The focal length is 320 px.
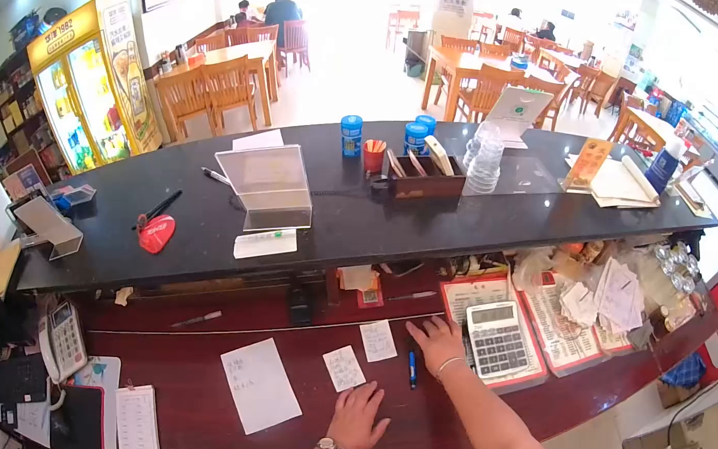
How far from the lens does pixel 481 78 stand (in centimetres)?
223.2

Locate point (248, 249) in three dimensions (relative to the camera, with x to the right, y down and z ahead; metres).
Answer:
(-0.192, 0.040, 0.523)

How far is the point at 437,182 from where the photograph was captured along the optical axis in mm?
626

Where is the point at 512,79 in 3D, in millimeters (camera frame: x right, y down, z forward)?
(1210, -1222, 2172)

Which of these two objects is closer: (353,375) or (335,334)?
(353,375)

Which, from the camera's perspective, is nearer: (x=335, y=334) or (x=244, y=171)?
(x=244, y=171)

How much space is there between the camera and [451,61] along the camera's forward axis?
2546 millimetres

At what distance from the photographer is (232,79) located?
2357 millimetres

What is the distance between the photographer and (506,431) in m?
0.327

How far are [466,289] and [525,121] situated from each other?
0.495 m

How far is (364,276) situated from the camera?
766mm

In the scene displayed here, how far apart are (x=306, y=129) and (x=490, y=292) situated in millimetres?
637

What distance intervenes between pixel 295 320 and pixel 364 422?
279mm

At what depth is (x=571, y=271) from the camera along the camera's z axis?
0.748 metres

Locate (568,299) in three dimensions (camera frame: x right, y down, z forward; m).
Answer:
(0.534, 0.183, 0.663)

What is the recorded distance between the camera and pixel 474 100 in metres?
2.570

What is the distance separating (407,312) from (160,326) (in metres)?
0.628

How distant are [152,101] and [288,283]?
2681 millimetres

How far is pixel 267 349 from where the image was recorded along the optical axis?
0.628 metres

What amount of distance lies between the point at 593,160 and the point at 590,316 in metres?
0.390
